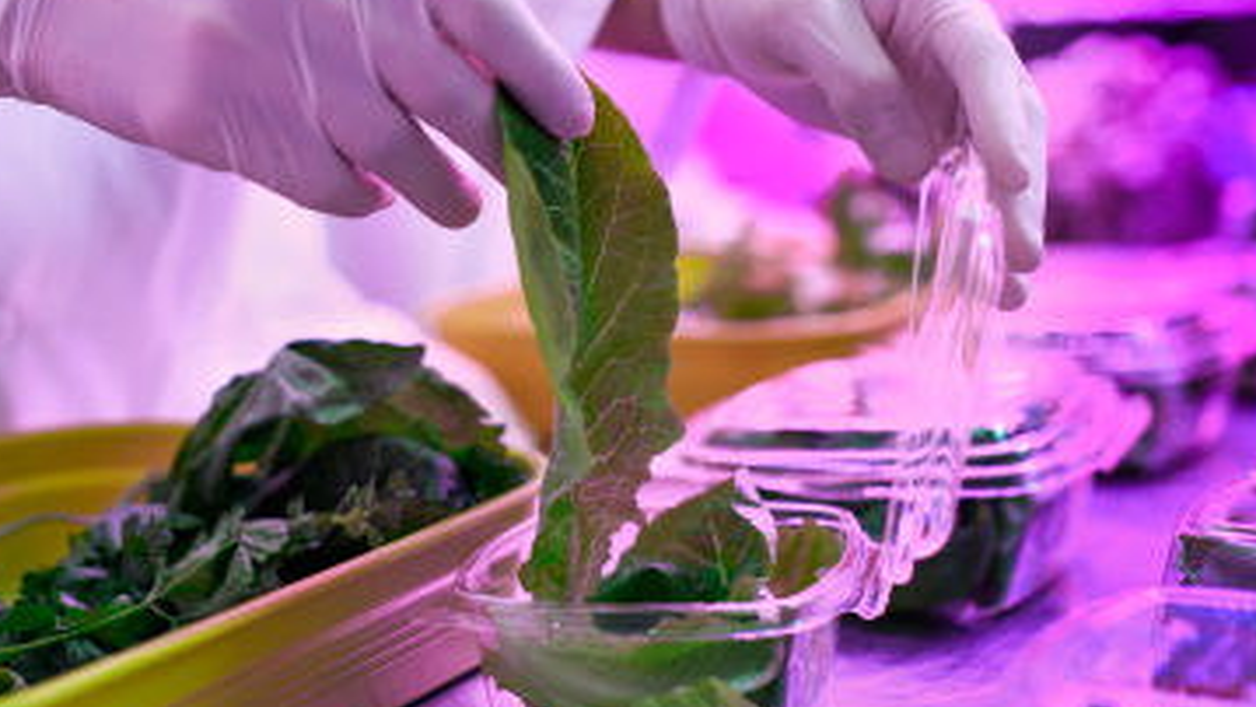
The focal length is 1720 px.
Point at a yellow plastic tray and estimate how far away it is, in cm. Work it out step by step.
Position in the image: (690, 344)
Opposite edges: (449, 344), (904, 327)
Apparent size = sqrt((904 - 449)^2 + (344 - 327)^2) = 455 px
Real size: about 21.6 cm
Distance from the camera = focal length * real size / apparent size = 1720 * 21.6 / 455 = 81.7 cm
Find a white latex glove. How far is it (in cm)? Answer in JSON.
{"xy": [267, 40], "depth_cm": 48.3}
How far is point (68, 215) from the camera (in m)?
0.743
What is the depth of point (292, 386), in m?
0.562
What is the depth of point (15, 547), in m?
0.660
